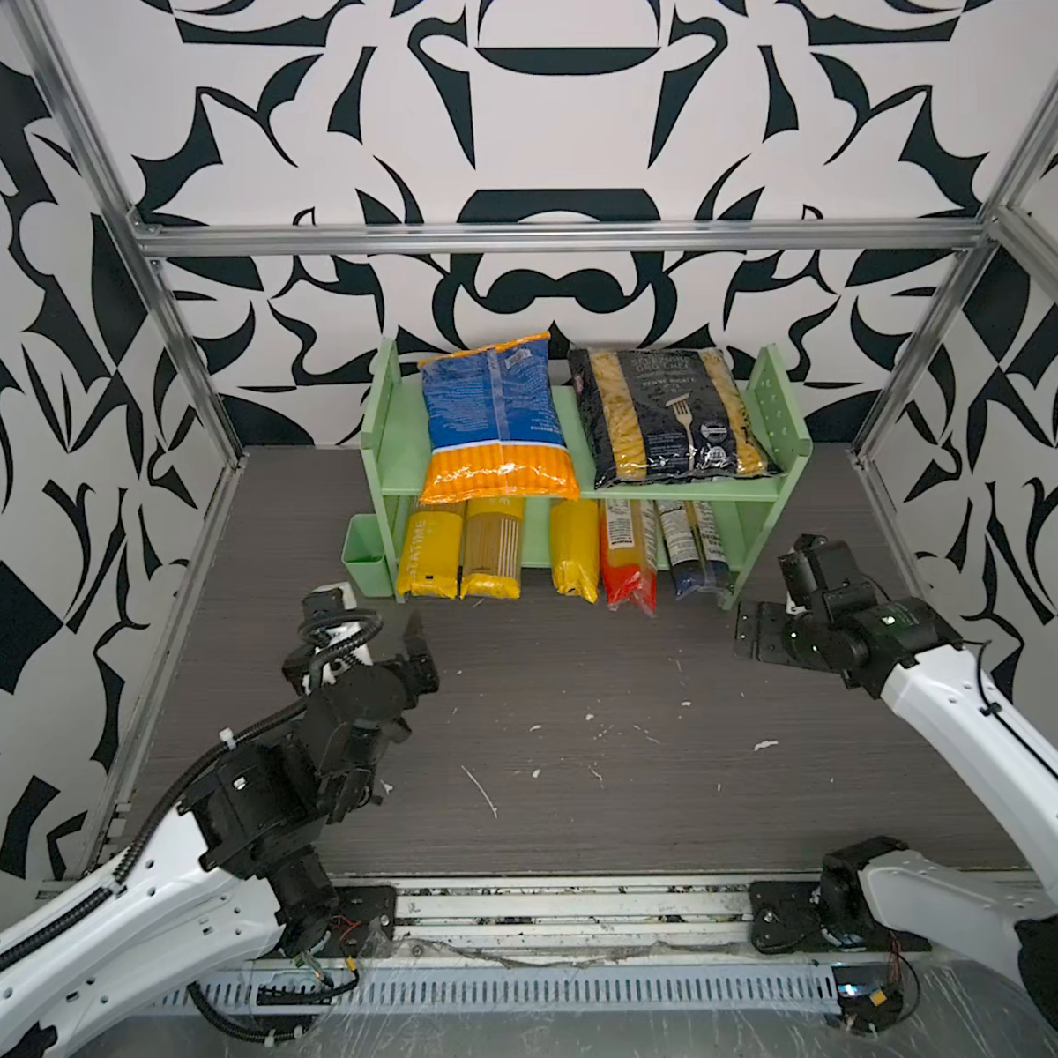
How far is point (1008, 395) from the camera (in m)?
0.92
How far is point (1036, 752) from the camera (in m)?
0.46
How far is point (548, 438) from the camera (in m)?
0.81
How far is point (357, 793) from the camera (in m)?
0.54
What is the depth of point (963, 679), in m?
0.51
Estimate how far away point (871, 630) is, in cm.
54.7
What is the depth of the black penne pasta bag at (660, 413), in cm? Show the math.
Actual size ≈ 19.9 cm
Edges: (579, 418), (742, 408)
Size in pixels = √((742 - 579)² + (418 - 408)²) = 163 px
Focal length ≈ 670 px
Depth = focal length · actual size / size in pixels = 670 · 19.9 / 163 = 81.8 cm
